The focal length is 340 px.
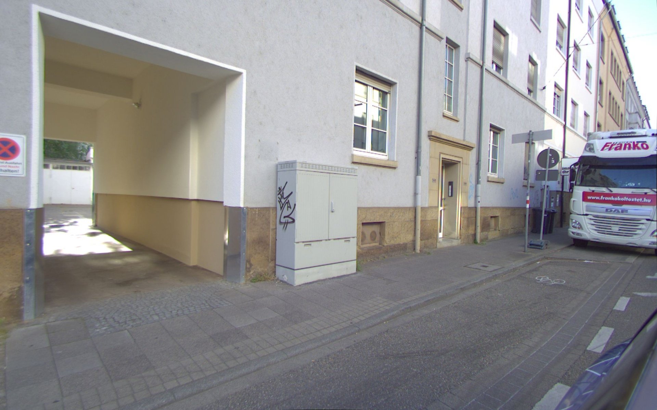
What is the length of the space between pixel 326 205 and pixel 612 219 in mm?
9749

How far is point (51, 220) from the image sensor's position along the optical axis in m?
13.9

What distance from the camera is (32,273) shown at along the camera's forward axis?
5292mm

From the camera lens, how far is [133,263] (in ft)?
20.4

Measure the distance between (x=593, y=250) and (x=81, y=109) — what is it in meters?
17.6

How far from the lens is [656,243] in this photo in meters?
9.46

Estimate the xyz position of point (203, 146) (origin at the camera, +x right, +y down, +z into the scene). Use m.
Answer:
(-2.18, -0.95, 6.11)

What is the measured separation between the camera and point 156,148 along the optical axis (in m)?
7.60

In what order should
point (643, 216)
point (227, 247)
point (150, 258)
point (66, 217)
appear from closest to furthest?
point (227, 247)
point (150, 258)
point (643, 216)
point (66, 217)

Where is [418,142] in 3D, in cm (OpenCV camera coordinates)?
(231, -138, 832)

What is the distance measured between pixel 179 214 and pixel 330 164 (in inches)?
132

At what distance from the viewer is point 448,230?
33.6 feet

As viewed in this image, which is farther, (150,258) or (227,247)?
(150,258)

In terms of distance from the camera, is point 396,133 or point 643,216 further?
point 643,216

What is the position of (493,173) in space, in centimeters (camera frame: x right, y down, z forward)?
(607, -96, 1216)

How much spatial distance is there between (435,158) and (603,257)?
5025 mm

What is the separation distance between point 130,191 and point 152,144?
2.05m

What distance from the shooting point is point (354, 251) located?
22.3 ft

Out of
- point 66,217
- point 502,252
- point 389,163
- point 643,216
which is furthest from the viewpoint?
point 66,217

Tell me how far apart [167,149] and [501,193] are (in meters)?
10.9

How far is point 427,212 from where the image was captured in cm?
865

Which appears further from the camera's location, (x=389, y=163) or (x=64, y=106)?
(x=64, y=106)

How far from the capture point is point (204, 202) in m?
6.20
